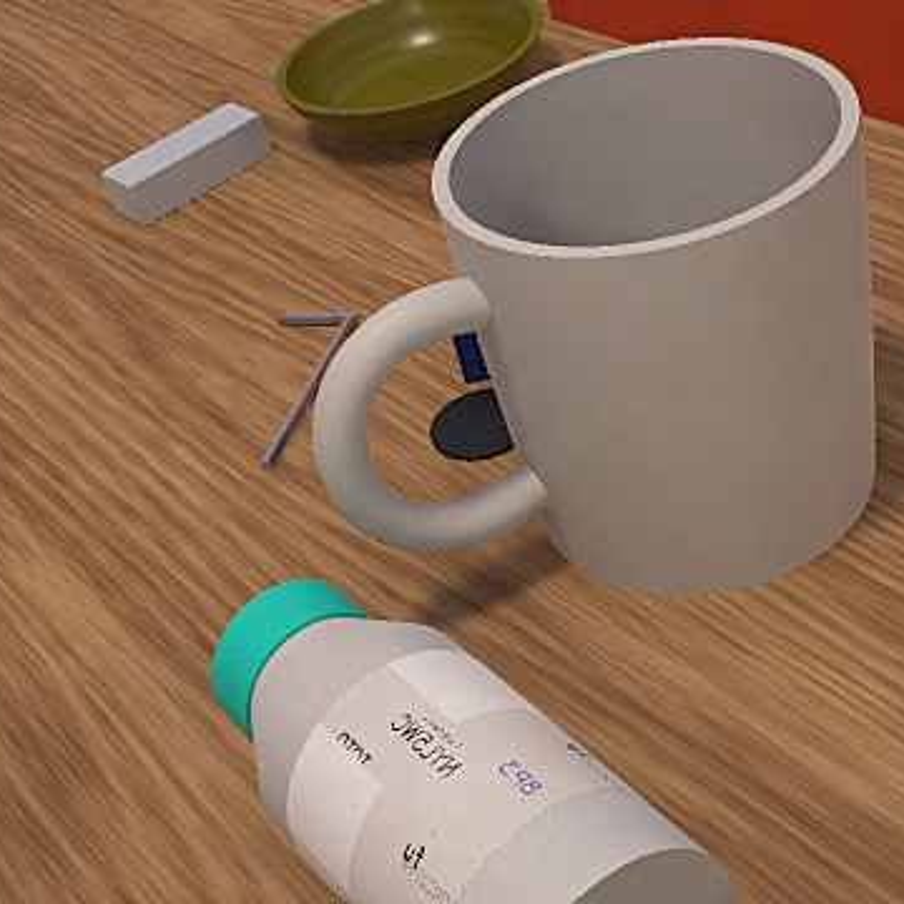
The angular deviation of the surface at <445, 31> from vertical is 44°.
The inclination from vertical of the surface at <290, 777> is 34°.
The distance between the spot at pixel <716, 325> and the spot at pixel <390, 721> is 86 millimeters.
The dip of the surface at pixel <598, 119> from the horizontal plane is 89°.
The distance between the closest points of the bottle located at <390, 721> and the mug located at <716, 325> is 12 millimeters.
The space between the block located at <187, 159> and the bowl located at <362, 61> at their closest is 9 millimeters.
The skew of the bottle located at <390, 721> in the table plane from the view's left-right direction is 55°.
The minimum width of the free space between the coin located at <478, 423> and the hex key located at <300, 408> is 35 millimeters.
